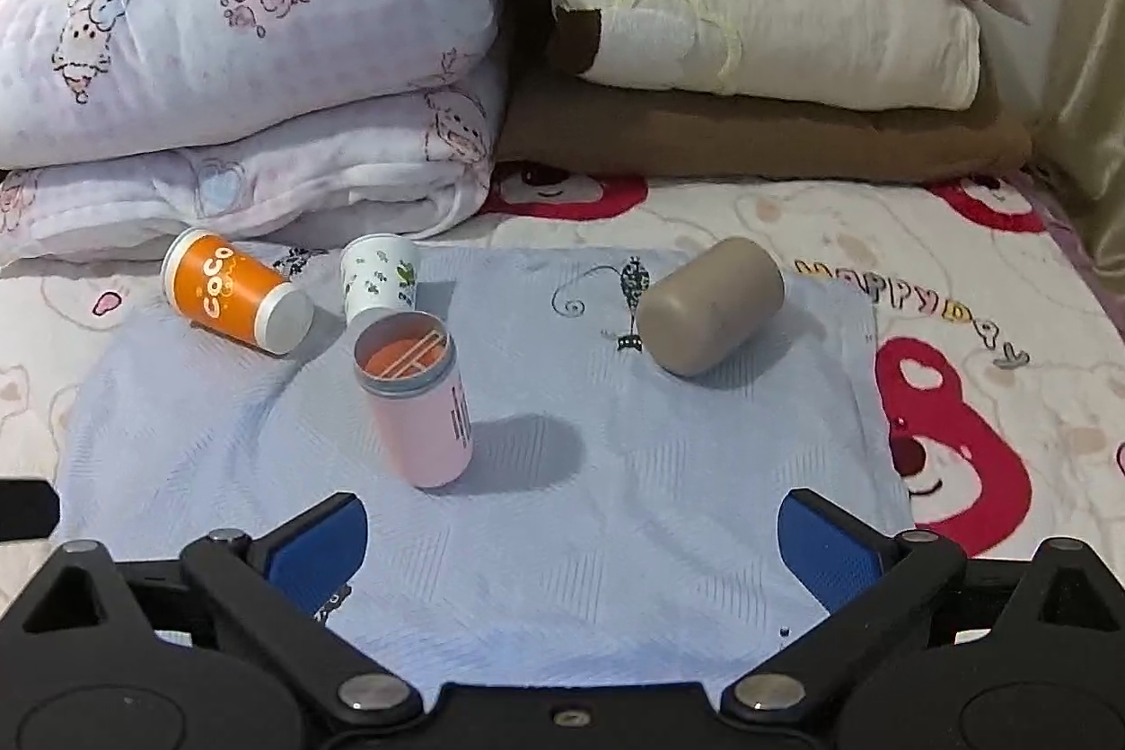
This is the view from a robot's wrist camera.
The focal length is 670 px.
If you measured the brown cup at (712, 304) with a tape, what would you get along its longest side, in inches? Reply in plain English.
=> The maximum extent of the brown cup at (712, 304) is roughly 4.9 inches.
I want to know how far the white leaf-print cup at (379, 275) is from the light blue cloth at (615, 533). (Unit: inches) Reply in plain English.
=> The distance separating the white leaf-print cup at (379, 275) and the light blue cloth at (615, 533) is roughly 10.8 inches.
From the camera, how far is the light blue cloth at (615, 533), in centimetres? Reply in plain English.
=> Along the camera's viewing axis, the light blue cloth at (615, 533) is 42.1 centimetres out.
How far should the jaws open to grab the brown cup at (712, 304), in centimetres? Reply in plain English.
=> The real-world width of the brown cup at (712, 304) is close to 7.6 centimetres.
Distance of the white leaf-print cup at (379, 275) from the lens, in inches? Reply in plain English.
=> The depth of the white leaf-print cup at (379, 275) is 20.6 inches.
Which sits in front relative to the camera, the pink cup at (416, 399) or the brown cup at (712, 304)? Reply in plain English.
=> When the pink cup at (416, 399) and the brown cup at (712, 304) are compared by distance to the camera, the closer is the pink cup.
